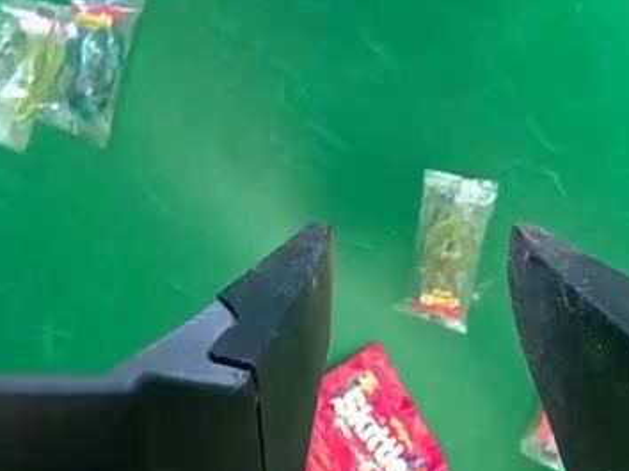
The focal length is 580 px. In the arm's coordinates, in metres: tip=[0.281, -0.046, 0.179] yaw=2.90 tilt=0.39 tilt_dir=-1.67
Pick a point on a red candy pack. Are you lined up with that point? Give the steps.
Red candy pack: pixel (374, 445)
Going straight down, the gripper lands at: (424, 203)
Error right in the picture ≈ -0.026 m
Error up in the picture ≈ -0.121 m
Picture right, in the arm's axes = (cos(yaw), sin(yaw)) = (cos(2.90), sin(2.90)) = (-0.971, 0.239)
Picture up, in the arm's axes = (-sin(yaw), cos(yaw)) = (-0.239, -0.971)
Move = error right × picture right + error up × picture up = -0.026 × (-0.971, 0.239) + (-0.121) × (-0.239, -0.971) = (0.054, 0.111) m
Goal = tip + move = (0.281, -0.046) + (0.054, 0.111) = (0.335, 0.065) m
Distance to move = √(0.054² + 0.111²) = 0.123 m
Lined up (within 0.02 m)? 0.123 ≥ 0.02, so no
